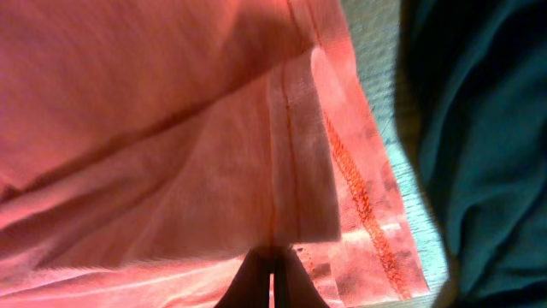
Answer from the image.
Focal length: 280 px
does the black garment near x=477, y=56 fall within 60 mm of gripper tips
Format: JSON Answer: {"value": false}
